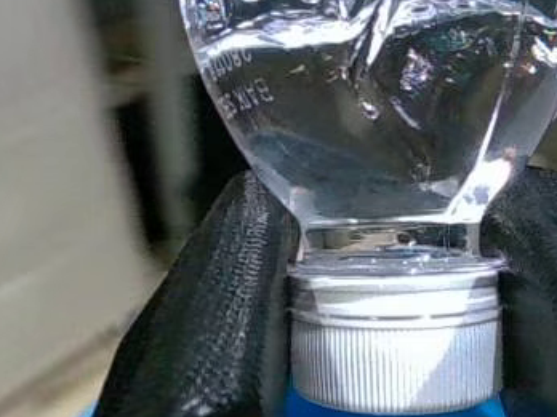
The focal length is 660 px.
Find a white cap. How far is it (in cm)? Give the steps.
Location: (400, 336)
Edge pixels: (396, 258), (396, 413)
Span in the image = 413 - 258 = 155 px
Actual span: about 1.7 cm
Distance from the camera = focal length * actual span / span in the image = 660 * 1.7 / 155 = 7.2 cm
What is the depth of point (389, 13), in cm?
8.7
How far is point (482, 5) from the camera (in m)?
0.087
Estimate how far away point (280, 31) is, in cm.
8.9
